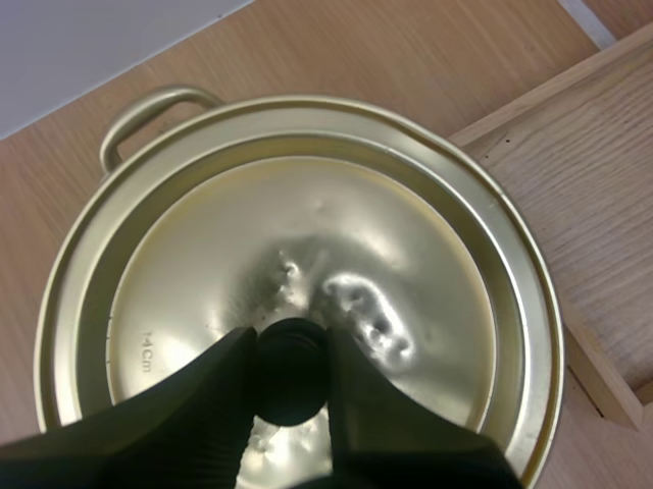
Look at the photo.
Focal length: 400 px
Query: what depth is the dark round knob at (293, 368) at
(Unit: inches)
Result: 4.4 inches
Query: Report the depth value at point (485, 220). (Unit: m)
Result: 0.136 metres
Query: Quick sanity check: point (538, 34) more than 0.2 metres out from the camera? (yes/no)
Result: yes
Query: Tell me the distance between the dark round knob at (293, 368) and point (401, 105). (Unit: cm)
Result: 17.7 centimetres
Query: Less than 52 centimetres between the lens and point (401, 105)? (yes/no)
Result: yes
